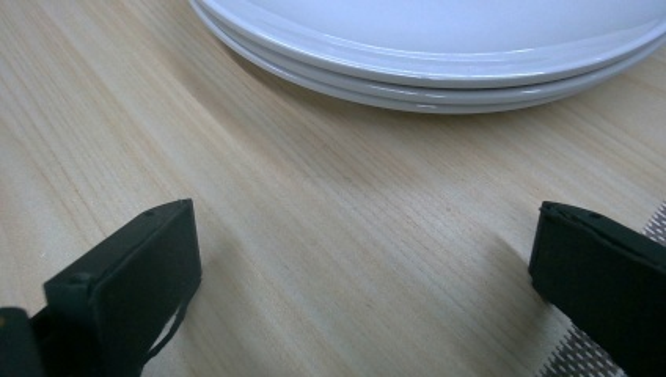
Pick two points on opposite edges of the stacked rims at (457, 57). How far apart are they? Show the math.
Actual span ~ 12.5 cm
Edge pixels: (244, 57), (644, 57)
Span in pixels = 644 - 244 = 400 px
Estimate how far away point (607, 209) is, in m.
0.105
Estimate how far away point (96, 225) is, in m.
0.104
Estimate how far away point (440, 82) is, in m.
0.093
